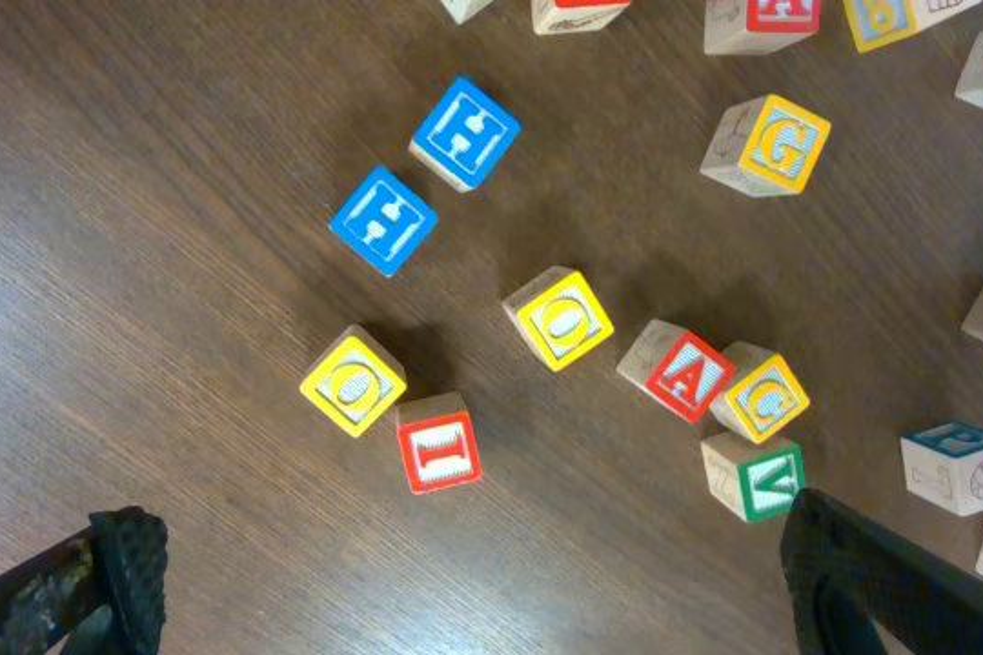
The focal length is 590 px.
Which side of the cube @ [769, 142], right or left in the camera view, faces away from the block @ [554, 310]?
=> right
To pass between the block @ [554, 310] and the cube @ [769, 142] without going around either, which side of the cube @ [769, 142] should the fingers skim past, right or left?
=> left
